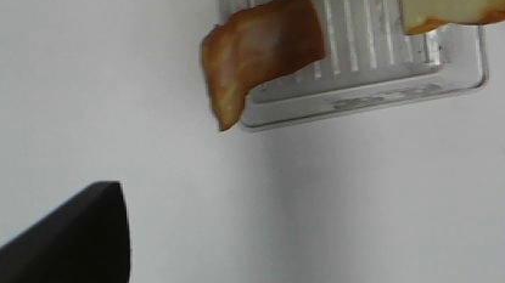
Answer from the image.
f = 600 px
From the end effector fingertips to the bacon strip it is 0.23 meters.
